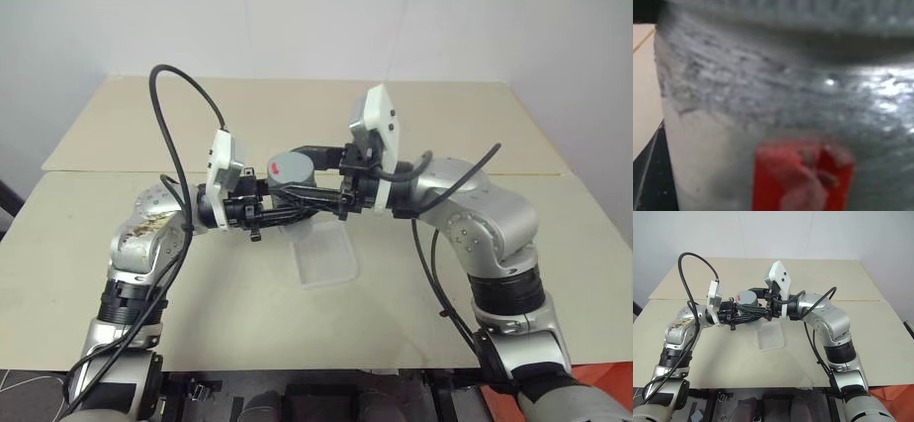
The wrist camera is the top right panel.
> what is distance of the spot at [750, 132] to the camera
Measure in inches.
2.2 inches.
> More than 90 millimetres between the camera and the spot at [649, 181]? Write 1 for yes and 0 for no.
0
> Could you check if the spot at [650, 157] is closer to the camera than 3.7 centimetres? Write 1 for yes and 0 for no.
0
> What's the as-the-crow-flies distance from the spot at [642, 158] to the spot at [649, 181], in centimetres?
0.8 centimetres.
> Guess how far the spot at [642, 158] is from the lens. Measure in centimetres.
7.3 centimetres.
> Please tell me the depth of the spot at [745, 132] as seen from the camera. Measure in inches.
2.2 inches.
